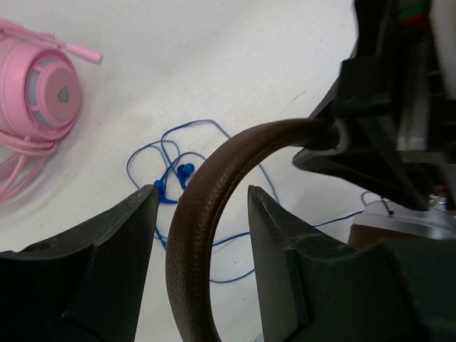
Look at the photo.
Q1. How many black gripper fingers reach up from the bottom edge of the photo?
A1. Two

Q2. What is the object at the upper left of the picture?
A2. It looks like part of a pink headset.

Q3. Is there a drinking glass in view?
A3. No, there isn't one.

